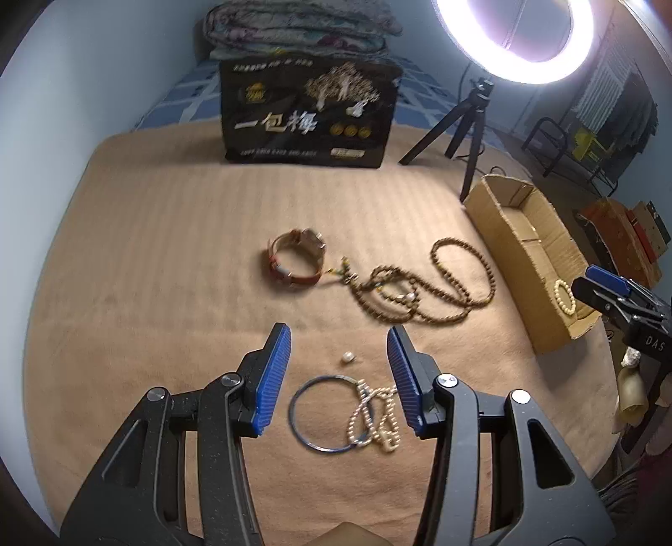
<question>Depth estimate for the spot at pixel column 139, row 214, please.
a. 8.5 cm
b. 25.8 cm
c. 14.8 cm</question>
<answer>b</answer>
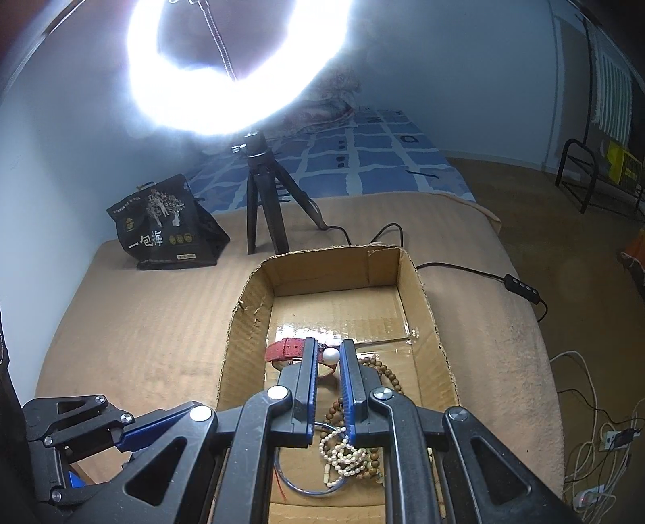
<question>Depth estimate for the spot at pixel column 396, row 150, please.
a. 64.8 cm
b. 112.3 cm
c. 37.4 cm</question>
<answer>a</answer>
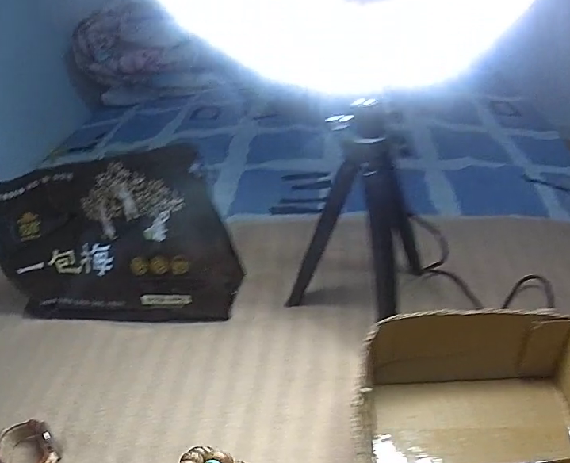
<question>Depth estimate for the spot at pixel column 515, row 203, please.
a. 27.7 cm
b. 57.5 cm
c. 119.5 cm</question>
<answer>b</answer>
